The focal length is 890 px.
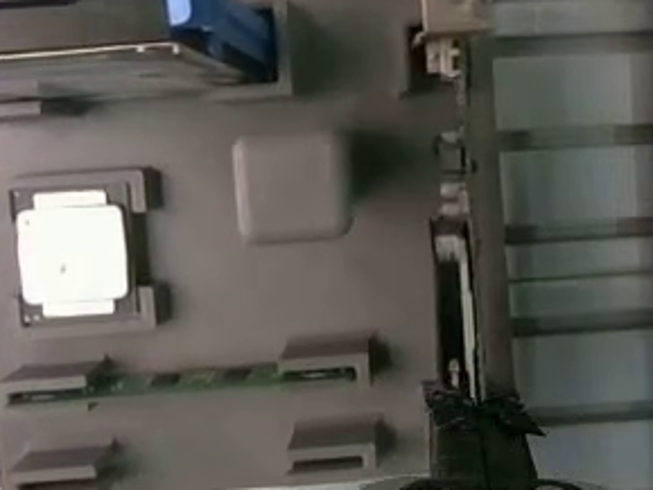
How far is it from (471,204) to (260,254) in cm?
11.3

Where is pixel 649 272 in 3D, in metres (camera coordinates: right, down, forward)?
(0.139, 0.012, 0.372)

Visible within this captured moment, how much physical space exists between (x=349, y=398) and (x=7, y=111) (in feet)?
0.578

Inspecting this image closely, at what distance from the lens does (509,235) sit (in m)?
0.377

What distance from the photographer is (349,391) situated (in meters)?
0.384

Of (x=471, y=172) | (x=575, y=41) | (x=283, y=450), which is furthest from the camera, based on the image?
(x=283, y=450)

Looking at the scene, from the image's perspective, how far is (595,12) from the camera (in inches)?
14.19

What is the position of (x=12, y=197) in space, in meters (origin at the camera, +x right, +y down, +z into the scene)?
(-0.124, -0.020, 0.371)

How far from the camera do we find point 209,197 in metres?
0.378

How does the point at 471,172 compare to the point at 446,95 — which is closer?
the point at 471,172

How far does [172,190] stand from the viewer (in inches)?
14.93

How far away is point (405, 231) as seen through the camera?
0.374m

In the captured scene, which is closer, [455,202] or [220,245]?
[455,202]

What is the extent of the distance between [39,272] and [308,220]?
17.5 cm

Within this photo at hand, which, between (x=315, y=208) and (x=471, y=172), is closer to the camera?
(x=315, y=208)

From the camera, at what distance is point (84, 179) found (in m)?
0.369

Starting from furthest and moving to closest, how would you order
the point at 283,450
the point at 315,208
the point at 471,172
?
the point at 283,450
the point at 471,172
the point at 315,208

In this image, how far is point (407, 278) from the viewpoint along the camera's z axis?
1.235 feet

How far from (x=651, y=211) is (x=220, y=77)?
191 mm

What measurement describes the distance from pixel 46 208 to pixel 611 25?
24.3 cm

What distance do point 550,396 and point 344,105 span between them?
0.153 metres

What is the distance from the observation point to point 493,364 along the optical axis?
14.76 inches

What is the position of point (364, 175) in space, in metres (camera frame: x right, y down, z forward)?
(0.016, -0.029, 0.372)
